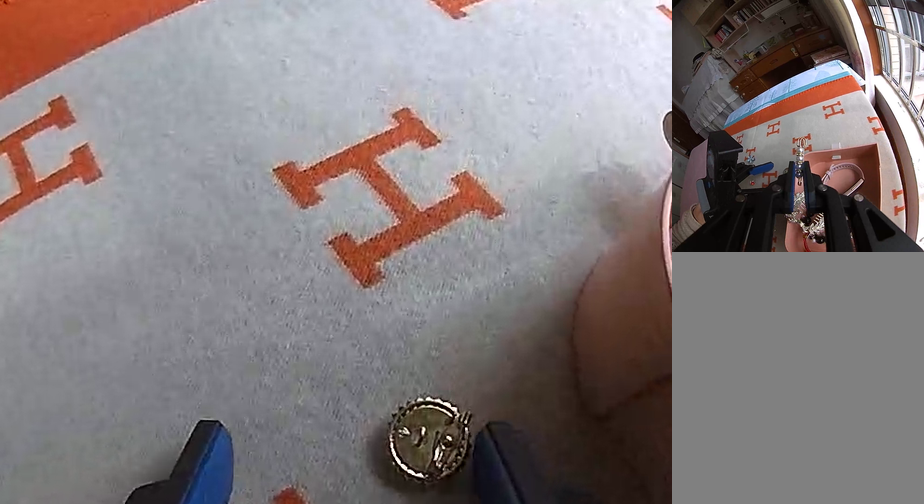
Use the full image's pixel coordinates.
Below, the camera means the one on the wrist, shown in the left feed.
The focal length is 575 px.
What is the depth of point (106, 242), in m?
0.149
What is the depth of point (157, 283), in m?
0.144
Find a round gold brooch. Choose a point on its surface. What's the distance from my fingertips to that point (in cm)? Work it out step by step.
Where the fingertips would meet: pixel (344, 441), depth ~ 13.1 cm
Round gold brooch: pixel (426, 441), depth ~ 12.5 cm
Forward = object depth - fingertip depth = 12.5 - 13.1 = -0.6 cm
Right of the fingertips ~ 1.8 cm
Down from the fingertips ~ -0.1 cm
Distance = sqrt(forward**2 + right**2 + down**2) = sqrt((-0.6)**2 + 1.8**2 + (-0.1)**2) = 1.9 cm
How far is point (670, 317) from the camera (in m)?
0.089
